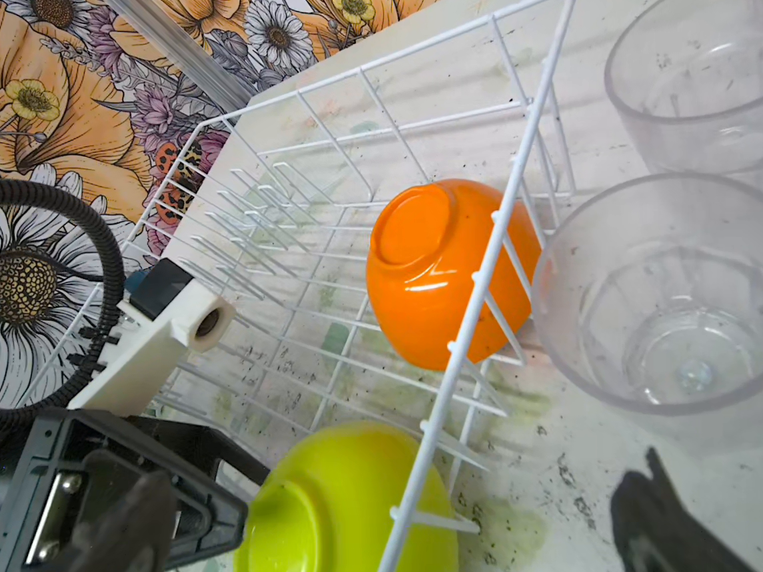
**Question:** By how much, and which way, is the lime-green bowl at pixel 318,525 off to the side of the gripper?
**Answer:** Roughly 2.9 centimetres left.

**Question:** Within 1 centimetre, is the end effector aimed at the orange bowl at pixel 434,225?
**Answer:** No

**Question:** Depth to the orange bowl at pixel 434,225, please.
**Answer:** 24.6 centimetres.

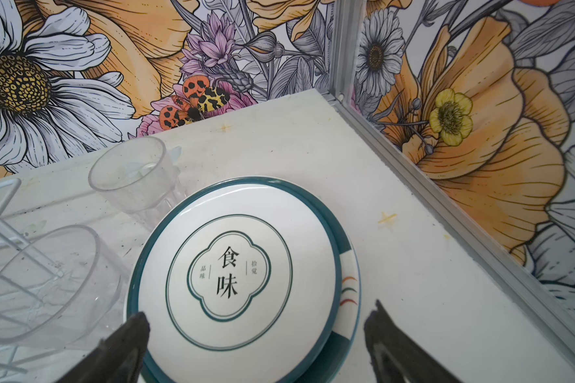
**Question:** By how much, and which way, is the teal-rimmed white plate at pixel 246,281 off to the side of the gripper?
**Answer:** Roughly 0.7 centimetres left.

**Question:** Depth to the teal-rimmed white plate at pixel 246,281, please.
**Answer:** 19.4 centimetres.

